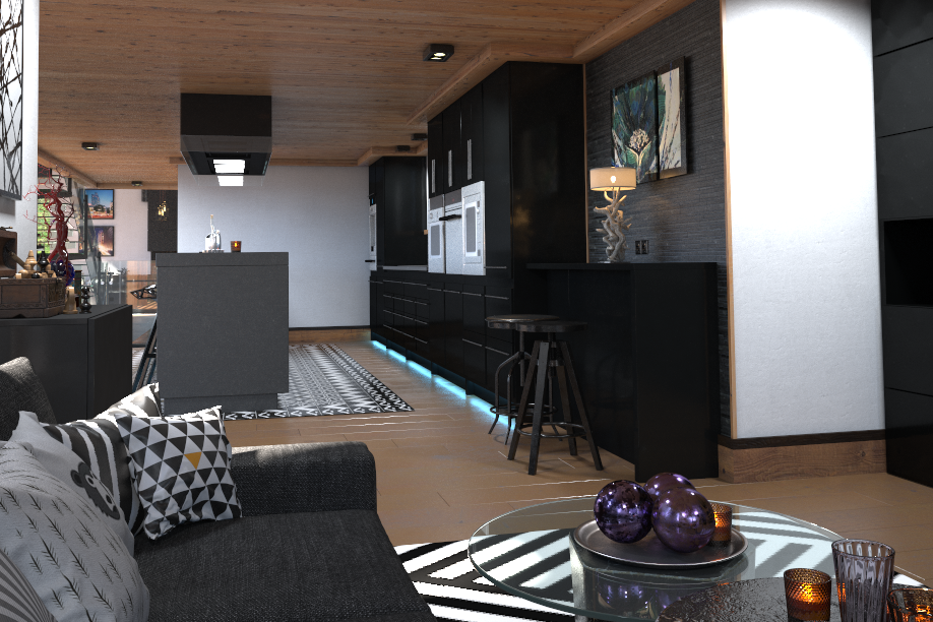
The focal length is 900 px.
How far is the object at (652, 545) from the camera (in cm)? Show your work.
Endpoints: (572, 534), (747, 546)
Real size ≈ 40.8 cm
Apparent size = √((747 - 572)² + (546 - 534)²) = 175 px
Distance from the camera = focal length × real size / apparent size = 900 × 40.8 / 175 = 209.8 cm
